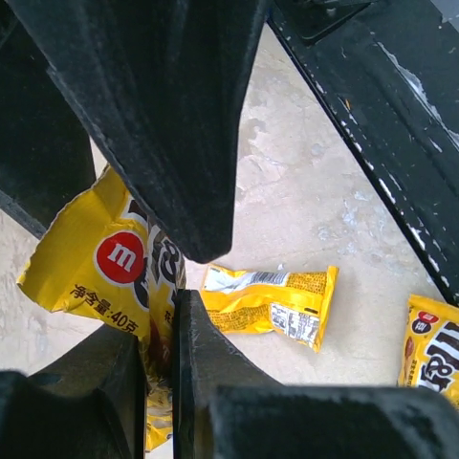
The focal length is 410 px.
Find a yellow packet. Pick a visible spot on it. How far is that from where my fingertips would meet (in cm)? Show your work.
Where the fingertips would meet: pixel (166, 303), depth: about 14.8 cm
Yellow packet: pixel (258, 301), depth: about 32.2 cm
Forward = object depth - fingertip depth = 32.2 - 14.8 = 17.4 cm
Right of the fingertips: about 6.3 cm
Down from the fingertips: about 2.8 cm
Total distance = sqrt(forward^2 + right^2 + down^2) = sqrt(17.4^2 + 6.3^2 + 2.8^2) = 18.7 cm
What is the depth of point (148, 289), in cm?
10.5
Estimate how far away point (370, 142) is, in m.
0.342
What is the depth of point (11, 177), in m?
0.087
